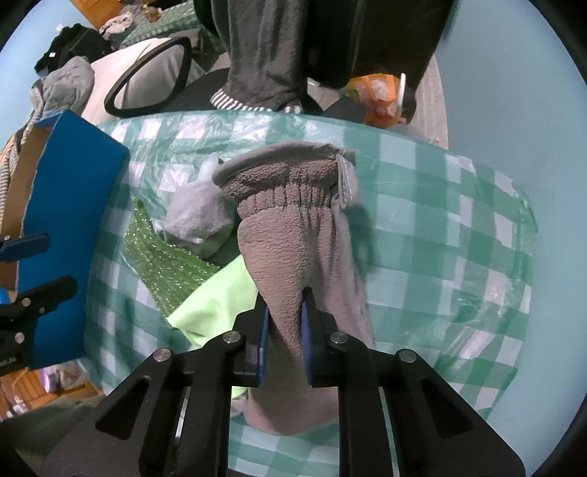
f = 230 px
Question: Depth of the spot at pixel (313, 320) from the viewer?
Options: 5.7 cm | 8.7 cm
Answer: 8.7 cm

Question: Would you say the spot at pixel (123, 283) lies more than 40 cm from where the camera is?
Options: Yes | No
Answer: No

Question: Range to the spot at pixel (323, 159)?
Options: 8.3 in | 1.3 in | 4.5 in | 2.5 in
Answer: 4.5 in

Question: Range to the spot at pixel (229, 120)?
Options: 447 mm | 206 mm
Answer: 206 mm

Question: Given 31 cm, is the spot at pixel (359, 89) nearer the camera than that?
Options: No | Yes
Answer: No

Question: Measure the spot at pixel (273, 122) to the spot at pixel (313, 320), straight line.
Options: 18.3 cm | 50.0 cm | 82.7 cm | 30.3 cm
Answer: 18.3 cm

